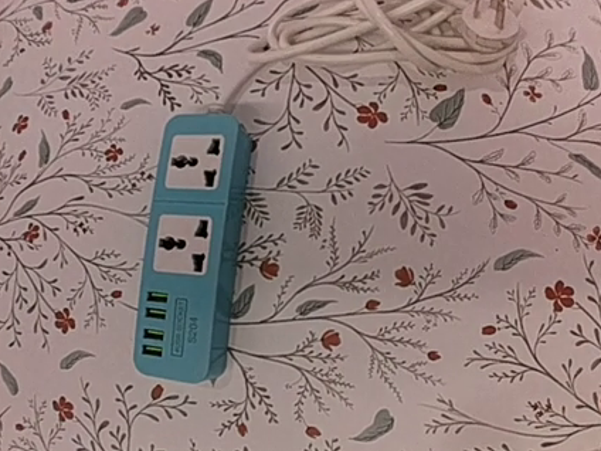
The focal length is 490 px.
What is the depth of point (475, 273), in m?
0.278
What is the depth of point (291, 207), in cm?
29.5
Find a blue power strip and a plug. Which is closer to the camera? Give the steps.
Blue power strip: pixel (204, 162), depth: about 27.2 cm
Plug: pixel (491, 27), depth: about 23.8 cm
Compare the depths: 23.8 < 27.2
Closer: plug
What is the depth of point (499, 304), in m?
0.275
